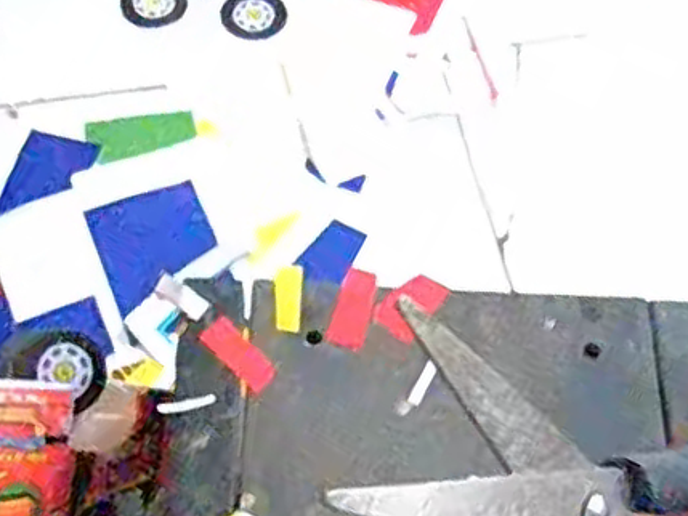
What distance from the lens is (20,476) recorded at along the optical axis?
1.630ft

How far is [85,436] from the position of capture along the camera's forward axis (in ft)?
1.817

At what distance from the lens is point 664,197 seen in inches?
30.43

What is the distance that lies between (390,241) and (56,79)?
0.304m

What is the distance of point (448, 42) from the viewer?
33.10 inches

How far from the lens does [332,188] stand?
766 millimetres

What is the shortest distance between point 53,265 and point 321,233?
0.201m

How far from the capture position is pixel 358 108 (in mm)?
802

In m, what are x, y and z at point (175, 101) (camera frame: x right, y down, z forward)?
(-0.140, -0.128, 0.793)

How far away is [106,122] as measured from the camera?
782 millimetres

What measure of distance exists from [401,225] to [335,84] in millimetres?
140

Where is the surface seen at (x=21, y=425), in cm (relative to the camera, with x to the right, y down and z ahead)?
(-16.9, 8.7, 49.9)

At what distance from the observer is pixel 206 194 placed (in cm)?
75.1

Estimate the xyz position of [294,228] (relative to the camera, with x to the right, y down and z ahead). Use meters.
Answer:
(-0.040, -0.023, 0.740)

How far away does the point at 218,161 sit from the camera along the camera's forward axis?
768mm
